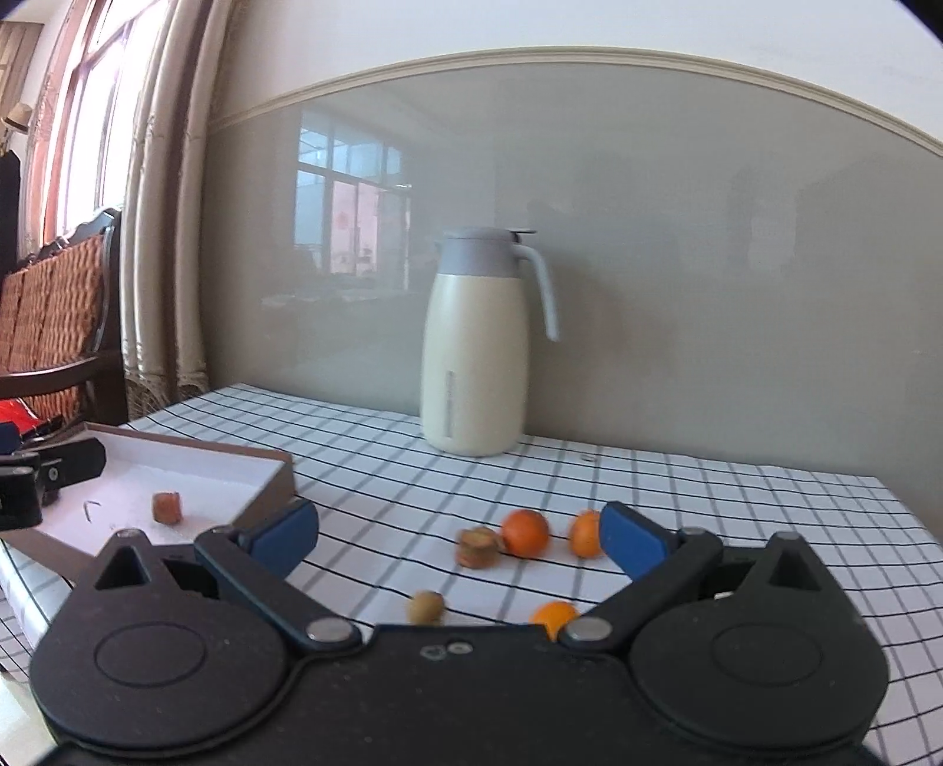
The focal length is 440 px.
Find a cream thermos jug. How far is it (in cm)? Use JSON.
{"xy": [478, 347], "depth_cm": 49.8}
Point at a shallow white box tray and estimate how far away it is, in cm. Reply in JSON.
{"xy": [247, 465], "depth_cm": 41.4}
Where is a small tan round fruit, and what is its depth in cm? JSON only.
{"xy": [427, 607], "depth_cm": 26.1}
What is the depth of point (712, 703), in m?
0.04
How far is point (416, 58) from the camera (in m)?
0.55
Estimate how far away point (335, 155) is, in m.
0.63
